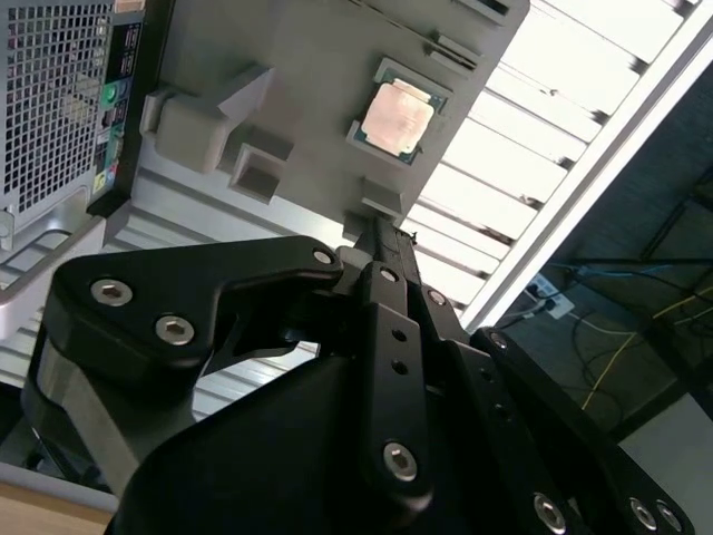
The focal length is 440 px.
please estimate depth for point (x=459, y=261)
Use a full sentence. The range from the camera to point (x=459, y=261) is 0.402 meters.
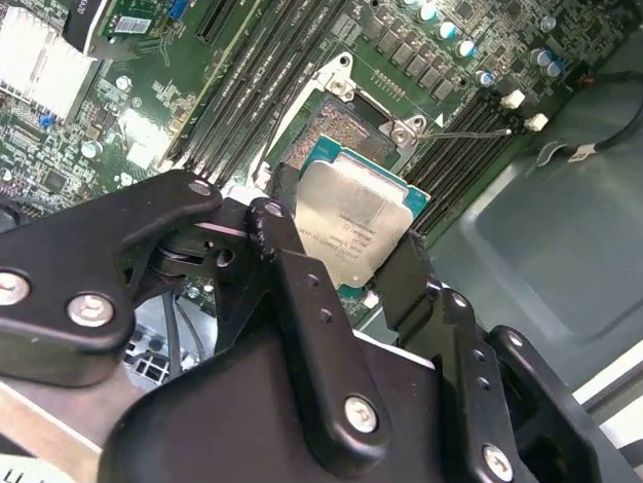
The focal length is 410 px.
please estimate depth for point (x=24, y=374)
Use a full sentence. The range from the camera to point (x=24, y=374) is 0.055 meters.
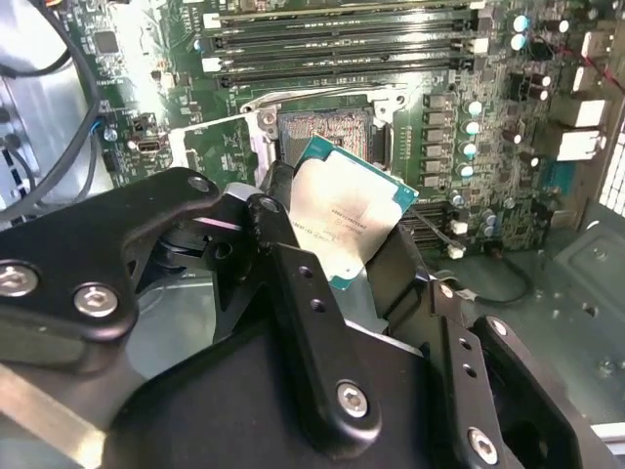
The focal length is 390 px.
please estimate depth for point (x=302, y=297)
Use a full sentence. The range from the camera to point (x=302, y=297) is 0.078 meters.
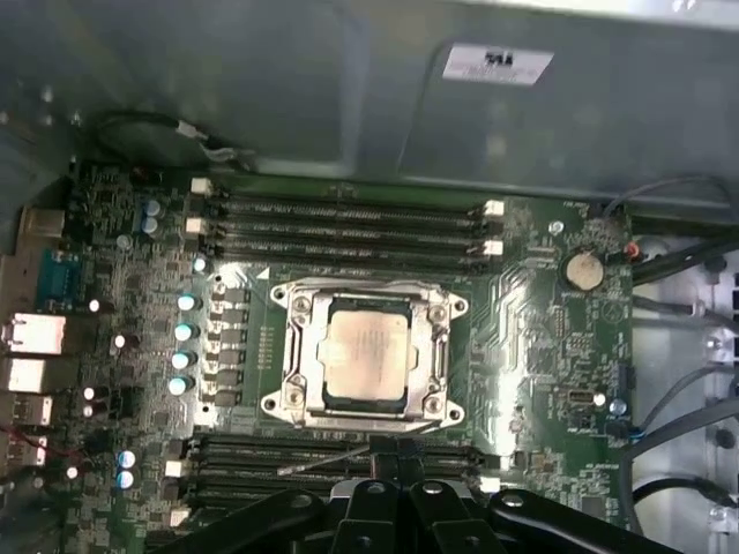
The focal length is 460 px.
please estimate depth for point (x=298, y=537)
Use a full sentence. The range from the camera to point (x=298, y=537) is 0.100 meters.
